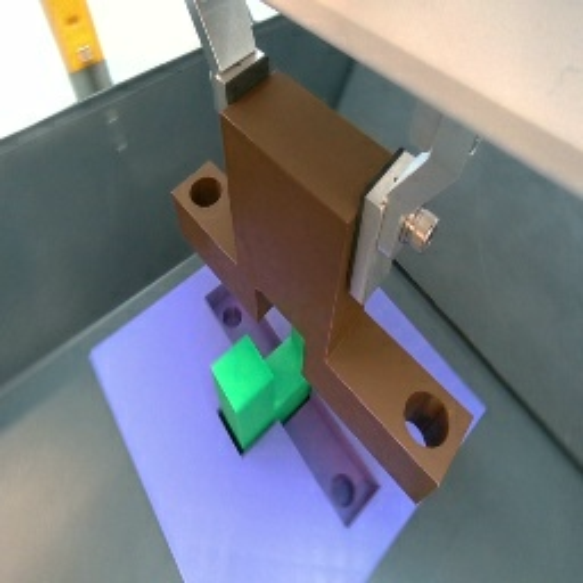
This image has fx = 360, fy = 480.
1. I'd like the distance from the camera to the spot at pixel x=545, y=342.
About 322 mm
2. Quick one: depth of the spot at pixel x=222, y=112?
About 131 mm
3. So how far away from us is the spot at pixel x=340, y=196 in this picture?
About 112 mm
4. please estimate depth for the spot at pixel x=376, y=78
About 410 mm
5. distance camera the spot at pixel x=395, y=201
About 104 mm
